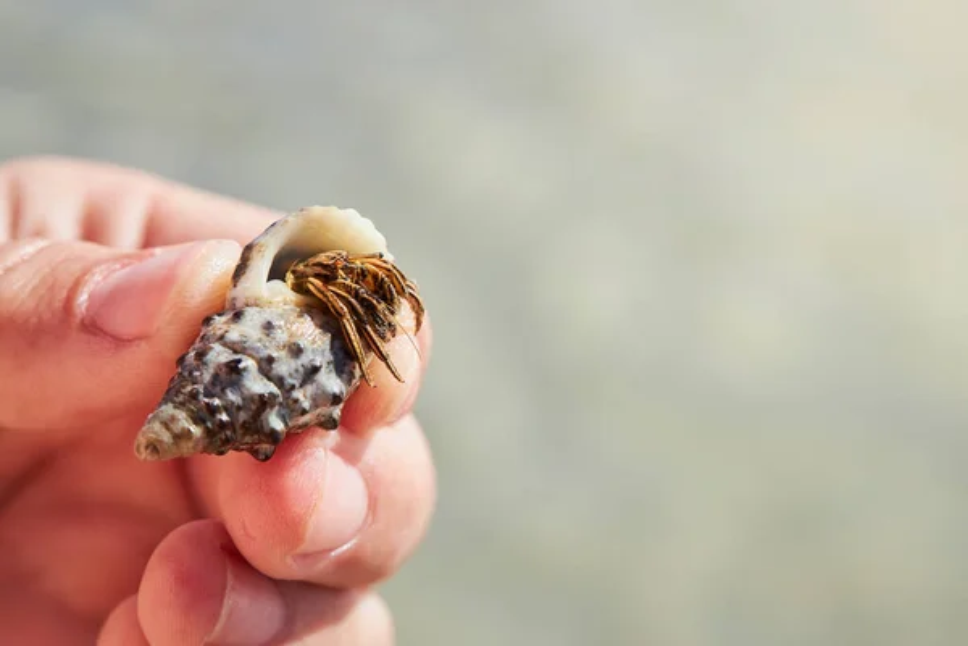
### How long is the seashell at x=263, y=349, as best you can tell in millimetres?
I make the seashell at x=263, y=349 about 32 millimeters.

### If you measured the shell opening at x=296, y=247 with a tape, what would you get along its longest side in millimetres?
I'd say 19 millimeters.

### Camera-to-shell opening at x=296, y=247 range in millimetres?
Looks like 154 millimeters.

